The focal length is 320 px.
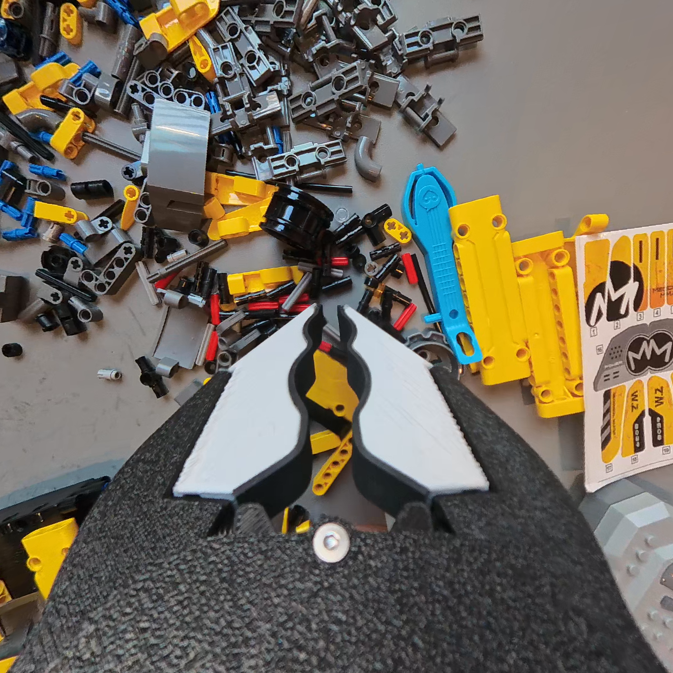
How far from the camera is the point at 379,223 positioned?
16.2 cm

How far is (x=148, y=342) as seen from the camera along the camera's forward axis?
172mm

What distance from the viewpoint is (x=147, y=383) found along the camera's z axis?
0.17 m

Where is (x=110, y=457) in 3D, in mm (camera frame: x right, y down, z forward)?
(-129, 69, 177)

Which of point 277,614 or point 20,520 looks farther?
point 20,520

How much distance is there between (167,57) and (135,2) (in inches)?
1.11

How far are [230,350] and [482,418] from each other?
0.12 meters

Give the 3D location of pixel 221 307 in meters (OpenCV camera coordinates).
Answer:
(-0.061, -0.015, 0.168)

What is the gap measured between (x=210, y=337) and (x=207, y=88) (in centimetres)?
12.4

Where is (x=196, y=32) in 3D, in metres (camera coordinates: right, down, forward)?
(-0.066, -0.143, 0.151)

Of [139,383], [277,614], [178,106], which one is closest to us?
[277,614]

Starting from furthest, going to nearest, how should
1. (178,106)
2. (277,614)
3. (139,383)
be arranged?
(139,383) → (178,106) → (277,614)

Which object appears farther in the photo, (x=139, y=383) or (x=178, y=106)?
(x=139, y=383)

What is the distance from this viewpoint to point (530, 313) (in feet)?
0.50

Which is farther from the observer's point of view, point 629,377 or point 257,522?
point 629,377

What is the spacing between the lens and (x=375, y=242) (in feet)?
0.53

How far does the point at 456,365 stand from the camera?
0.16m

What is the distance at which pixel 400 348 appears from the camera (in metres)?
0.11

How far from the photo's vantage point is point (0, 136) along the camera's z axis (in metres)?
0.15

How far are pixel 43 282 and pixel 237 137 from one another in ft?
0.41

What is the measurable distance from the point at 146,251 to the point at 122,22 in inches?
4.37

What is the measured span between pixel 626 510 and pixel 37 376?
312 mm

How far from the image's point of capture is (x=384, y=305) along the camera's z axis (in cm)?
16.4
